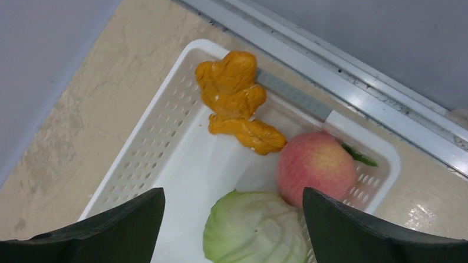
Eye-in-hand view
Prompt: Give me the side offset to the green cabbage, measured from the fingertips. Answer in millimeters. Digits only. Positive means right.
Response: 17

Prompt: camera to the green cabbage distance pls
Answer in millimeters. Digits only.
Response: 196

